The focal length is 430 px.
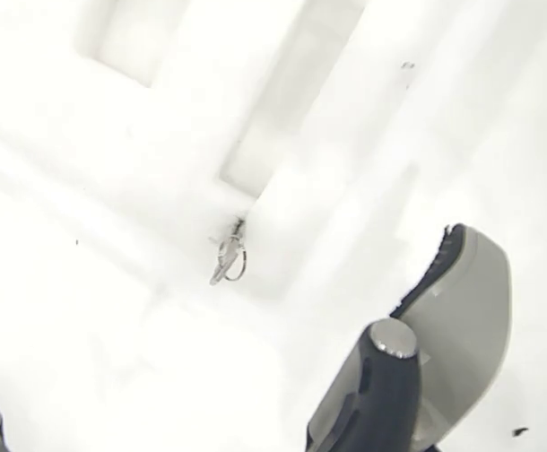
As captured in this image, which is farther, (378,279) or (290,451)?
(290,451)

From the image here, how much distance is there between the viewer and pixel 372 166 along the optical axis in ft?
0.657

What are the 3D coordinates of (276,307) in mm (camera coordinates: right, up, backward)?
(0, -46, -248)

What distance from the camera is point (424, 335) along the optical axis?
9.0 centimetres

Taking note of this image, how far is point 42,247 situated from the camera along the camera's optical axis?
10.25 inches

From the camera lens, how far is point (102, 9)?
19.7 centimetres

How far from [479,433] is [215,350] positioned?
5.80 inches

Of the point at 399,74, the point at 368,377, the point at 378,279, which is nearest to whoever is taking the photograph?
the point at 368,377

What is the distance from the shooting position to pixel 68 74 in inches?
8.04

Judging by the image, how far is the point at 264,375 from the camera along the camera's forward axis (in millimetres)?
258

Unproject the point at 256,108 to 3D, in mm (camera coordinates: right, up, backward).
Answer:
(-9, 54, -200)

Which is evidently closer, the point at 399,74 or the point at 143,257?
the point at 399,74

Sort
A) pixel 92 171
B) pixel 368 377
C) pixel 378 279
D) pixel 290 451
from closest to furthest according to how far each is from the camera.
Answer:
pixel 368 377 < pixel 92 171 < pixel 378 279 < pixel 290 451

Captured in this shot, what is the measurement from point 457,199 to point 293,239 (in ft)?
0.270

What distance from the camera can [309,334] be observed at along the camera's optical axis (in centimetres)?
24.9

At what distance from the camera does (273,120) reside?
200 millimetres

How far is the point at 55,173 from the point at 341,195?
5.84 inches

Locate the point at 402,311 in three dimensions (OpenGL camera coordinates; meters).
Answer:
(0.025, -0.017, -0.093)

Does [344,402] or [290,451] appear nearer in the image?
[344,402]

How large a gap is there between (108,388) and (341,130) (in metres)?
0.221

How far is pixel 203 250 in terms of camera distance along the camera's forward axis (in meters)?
0.213

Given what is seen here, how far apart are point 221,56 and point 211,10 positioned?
0.070 feet

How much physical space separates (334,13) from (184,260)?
0.493ft
